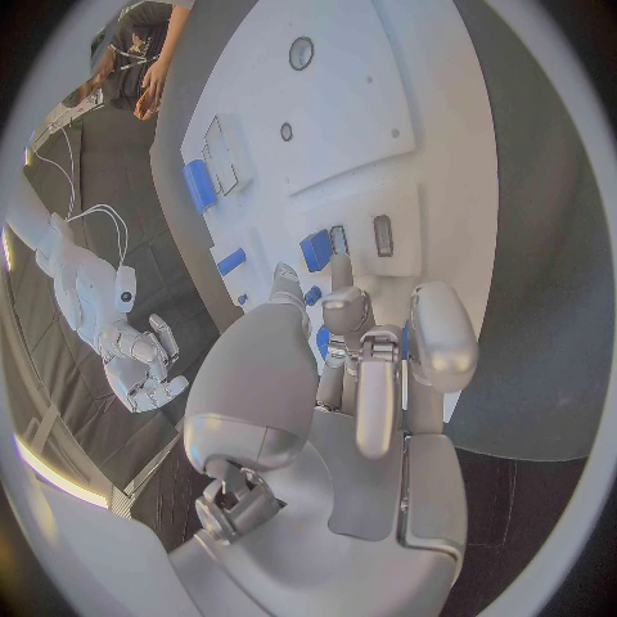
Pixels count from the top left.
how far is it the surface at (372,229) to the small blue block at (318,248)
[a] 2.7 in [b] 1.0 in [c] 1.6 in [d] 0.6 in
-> [c] 1.6 in
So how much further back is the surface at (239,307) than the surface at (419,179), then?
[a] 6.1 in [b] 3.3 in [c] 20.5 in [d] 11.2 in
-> [d] 11.2 in
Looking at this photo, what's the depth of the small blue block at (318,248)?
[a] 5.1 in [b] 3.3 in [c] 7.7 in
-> [a] 5.1 in
